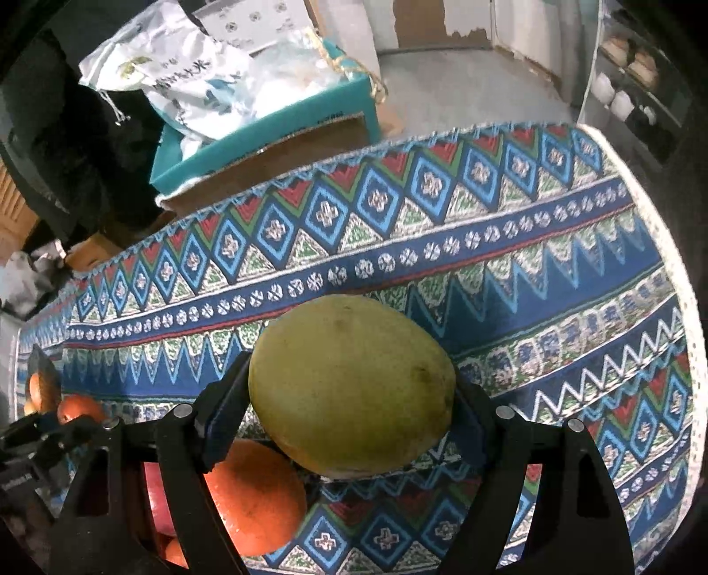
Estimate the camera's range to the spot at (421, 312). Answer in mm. 152 mm
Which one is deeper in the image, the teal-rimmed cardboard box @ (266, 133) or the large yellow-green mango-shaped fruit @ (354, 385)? The teal-rimmed cardboard box
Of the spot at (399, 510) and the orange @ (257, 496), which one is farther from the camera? The spot at (399, 510)
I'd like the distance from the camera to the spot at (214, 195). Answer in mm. 374 mm
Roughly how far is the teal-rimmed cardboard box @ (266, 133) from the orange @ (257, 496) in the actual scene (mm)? 376 mm
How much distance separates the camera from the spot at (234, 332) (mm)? 173 mm
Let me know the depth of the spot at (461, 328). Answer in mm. 142 mm
